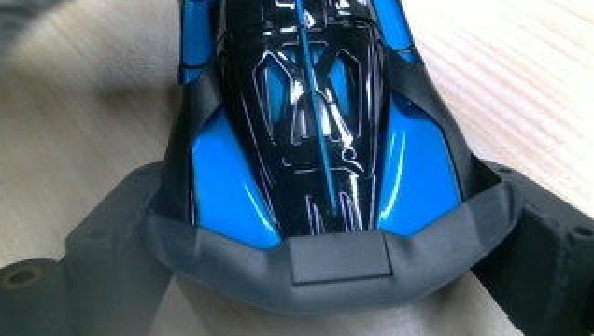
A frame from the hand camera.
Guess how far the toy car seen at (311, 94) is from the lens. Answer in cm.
8.5 centimeters
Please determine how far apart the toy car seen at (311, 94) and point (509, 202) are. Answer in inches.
1.7 inches
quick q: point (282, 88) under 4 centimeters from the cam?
No
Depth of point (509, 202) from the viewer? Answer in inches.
2.8 inches
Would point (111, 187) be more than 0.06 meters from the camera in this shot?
Yes
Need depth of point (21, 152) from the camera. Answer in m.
0.116 meters
